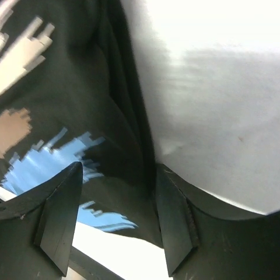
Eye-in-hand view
- how far do I still have to push forward to be even with the black cloth at (42,87)
Answer in cm.
= 2.5
- For alignment with the black cloth at (42,87), what lateral step should the arm take in cm?
= 4.3 to the left
